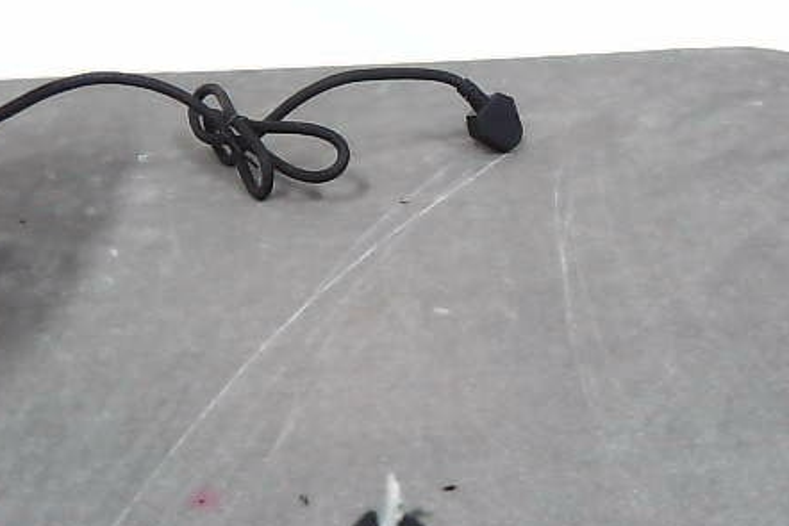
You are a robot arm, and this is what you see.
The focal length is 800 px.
the plug @ x=497, y=127 width estimate	35 mm
